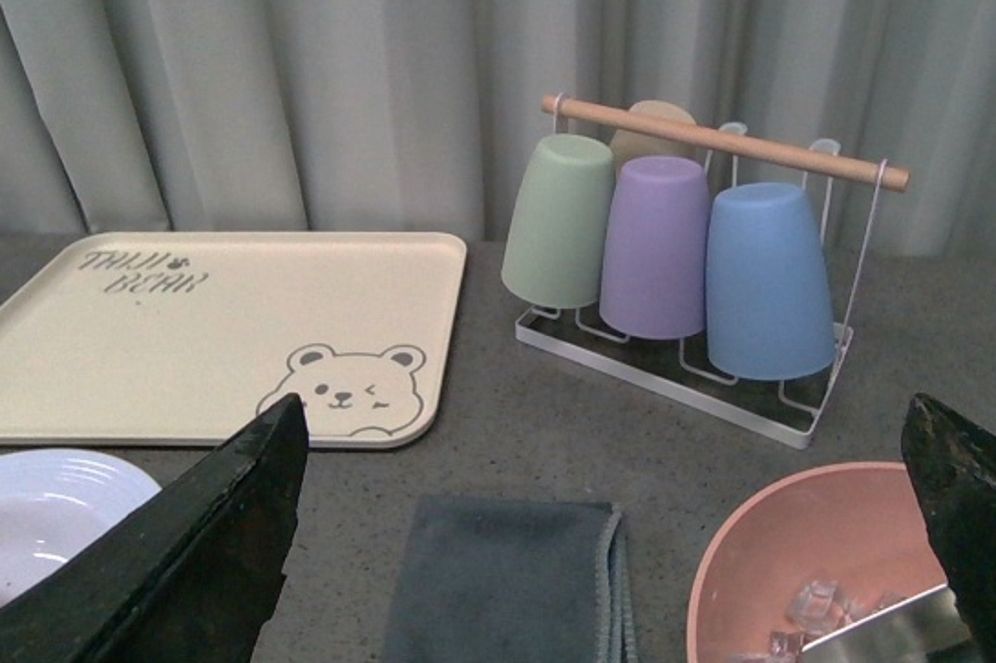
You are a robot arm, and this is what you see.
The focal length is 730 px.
Is moving up or moving down in the wrist cam view what aims the gripper at the grey cloth seen at (512, 587)? Answer: down
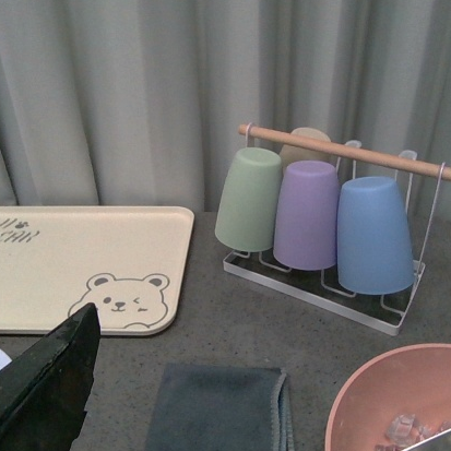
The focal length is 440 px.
Is moving up or moving down in the wrist cam view what aims the gripper at the grey cloth seen at (222, 418)? Answer: down
